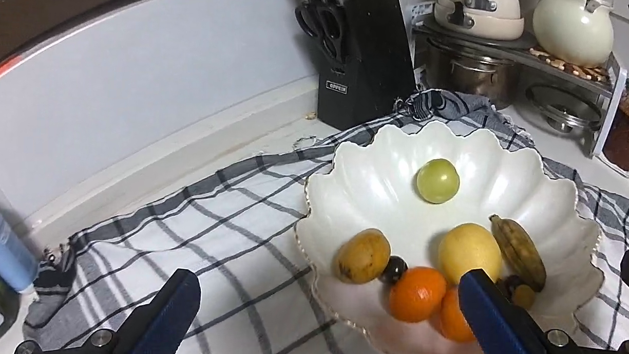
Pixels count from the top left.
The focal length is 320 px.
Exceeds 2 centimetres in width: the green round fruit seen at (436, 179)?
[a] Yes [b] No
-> [a]
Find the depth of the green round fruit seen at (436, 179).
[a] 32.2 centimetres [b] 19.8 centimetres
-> [a]
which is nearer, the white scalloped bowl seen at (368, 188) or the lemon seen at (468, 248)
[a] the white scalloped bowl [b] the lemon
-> [b]
